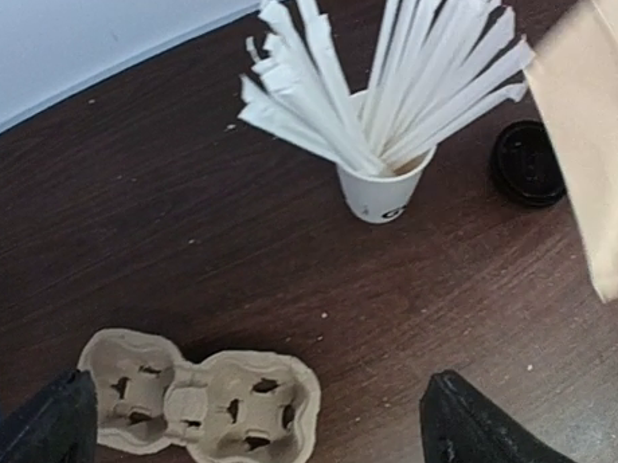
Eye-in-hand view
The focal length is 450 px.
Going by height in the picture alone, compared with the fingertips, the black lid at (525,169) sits higher.
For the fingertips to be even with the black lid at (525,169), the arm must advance 30 cm.
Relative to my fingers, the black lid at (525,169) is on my right.
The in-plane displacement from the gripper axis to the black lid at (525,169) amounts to 26 cm right and 8 cm down.
